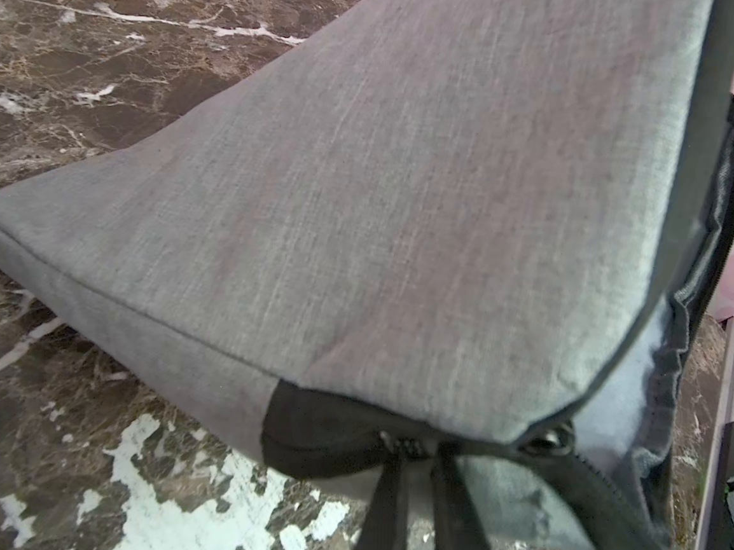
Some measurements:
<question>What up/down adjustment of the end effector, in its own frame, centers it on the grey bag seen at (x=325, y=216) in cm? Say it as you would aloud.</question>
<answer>Four centimetres up</answer>
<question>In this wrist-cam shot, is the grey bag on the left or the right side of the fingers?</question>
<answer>Left</answer>
